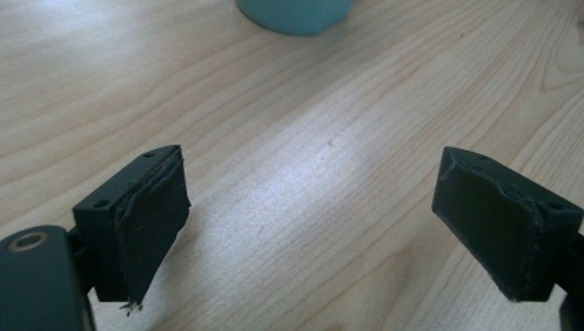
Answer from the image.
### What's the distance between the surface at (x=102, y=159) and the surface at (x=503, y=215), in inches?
Around 5.3 in.

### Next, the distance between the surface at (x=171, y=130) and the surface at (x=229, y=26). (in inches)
2.9 in or so.

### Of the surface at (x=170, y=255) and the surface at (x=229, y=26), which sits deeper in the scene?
It would be the surface at (x=229, y=26).

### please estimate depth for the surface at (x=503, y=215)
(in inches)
2.8 in from the camera.

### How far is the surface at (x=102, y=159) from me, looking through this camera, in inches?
I'd say 4.7 in.

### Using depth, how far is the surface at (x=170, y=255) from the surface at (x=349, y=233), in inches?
About 2.6 in apart.

